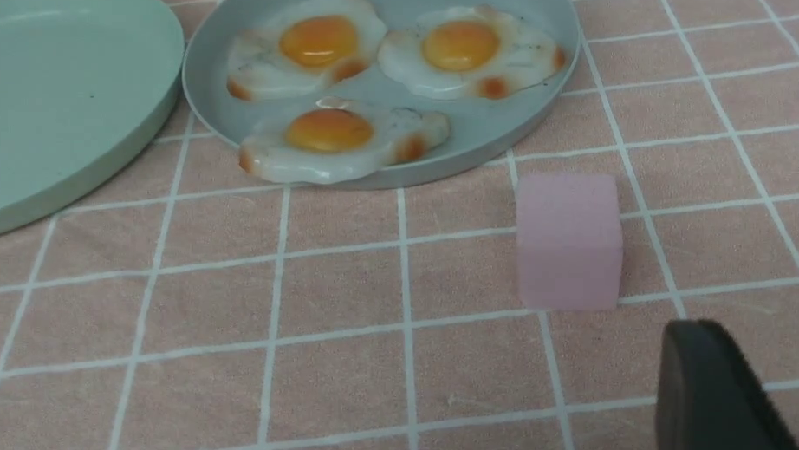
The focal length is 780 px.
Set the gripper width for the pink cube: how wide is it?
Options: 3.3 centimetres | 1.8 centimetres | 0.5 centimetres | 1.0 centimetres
3.3 centimetres
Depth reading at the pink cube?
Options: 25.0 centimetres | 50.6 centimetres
25.0 centimetres
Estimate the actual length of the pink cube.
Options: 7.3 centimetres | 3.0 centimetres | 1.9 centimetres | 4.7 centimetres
4.7 centimetres
